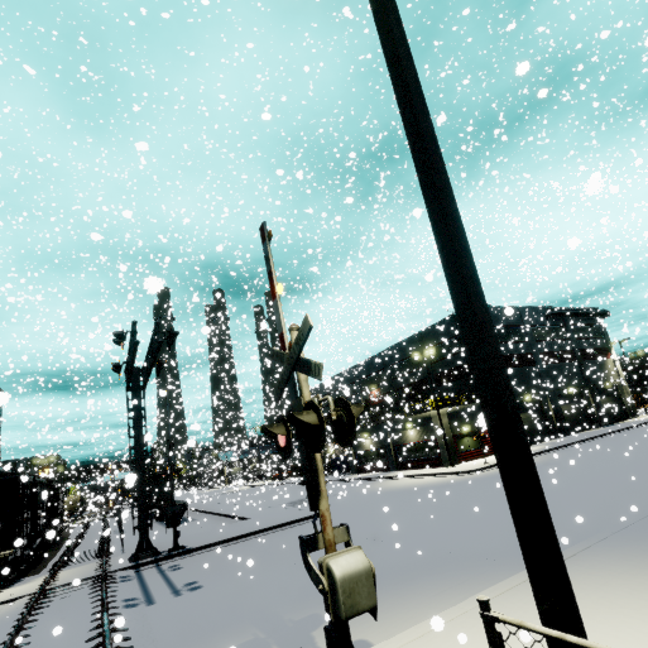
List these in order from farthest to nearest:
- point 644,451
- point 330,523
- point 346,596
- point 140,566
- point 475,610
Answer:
point 644,451
point 140,566
point 475,610
point 330,523
point 346,596

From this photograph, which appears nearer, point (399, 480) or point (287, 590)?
point (287, 590)

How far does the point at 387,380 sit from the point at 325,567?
50.1 m

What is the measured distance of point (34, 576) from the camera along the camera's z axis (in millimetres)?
19798

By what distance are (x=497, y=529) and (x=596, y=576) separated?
5781 mm

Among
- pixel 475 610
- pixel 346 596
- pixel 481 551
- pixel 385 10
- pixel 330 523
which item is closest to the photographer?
pixel 385 10

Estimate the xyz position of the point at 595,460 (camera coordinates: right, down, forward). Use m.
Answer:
(16.00, 8.07, 22.78)

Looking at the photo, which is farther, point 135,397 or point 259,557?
point 135,397

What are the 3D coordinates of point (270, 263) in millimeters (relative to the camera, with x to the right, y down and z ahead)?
(-968, -1109, 7651)

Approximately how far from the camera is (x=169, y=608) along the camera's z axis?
448 inches

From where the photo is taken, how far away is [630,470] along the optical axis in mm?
17699

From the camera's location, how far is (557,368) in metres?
45.2

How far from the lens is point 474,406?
35707mm

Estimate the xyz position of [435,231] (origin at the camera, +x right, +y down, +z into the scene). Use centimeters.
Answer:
(91, -74, 328)

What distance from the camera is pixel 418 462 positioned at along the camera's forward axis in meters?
37.4

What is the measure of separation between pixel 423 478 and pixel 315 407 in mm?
29128

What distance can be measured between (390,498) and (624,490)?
12.8 metres

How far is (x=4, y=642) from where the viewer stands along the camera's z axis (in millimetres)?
10718

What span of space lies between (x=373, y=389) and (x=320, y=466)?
52713 mm

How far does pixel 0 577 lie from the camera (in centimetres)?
1838

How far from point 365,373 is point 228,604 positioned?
49555mm

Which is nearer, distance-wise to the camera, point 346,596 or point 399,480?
point 346,596

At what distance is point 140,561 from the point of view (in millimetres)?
17967
